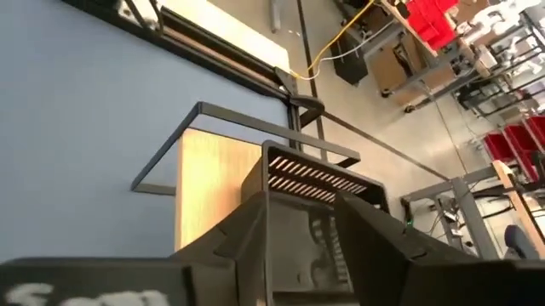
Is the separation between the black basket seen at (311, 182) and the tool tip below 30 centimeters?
Yep
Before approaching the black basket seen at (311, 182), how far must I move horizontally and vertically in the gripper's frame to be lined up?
2.3 centimeters right / 5.7 centimeters down
